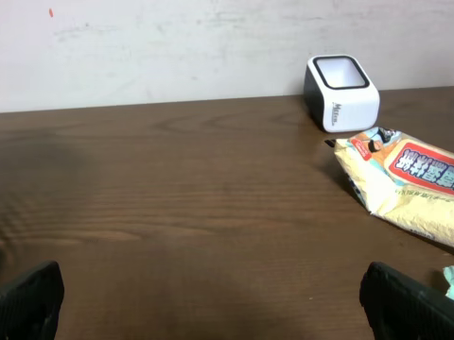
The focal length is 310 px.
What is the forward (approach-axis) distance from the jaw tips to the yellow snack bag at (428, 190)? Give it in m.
The yellow snack bag at (428, 190) is 0.205 meters ahead.
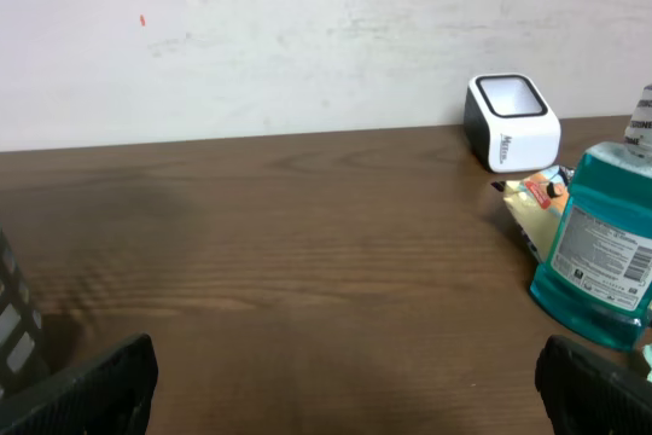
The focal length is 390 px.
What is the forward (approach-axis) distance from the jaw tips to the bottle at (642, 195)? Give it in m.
The bottle at (642, 195) is 0.134 meters ahead.
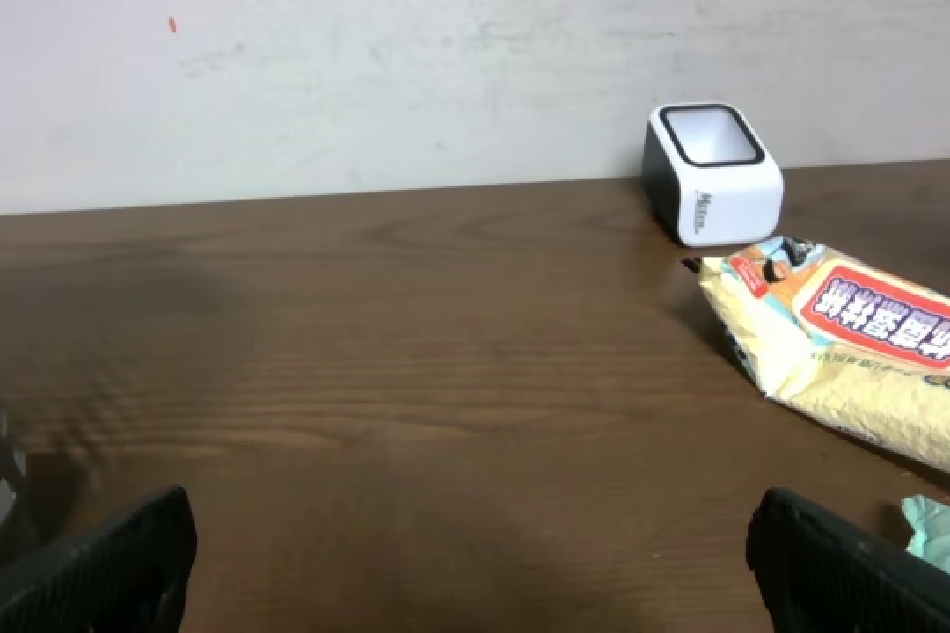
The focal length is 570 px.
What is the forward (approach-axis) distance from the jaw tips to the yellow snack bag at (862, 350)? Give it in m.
The yellow snack bag at (862, 350) is 0.209 meters ahead.
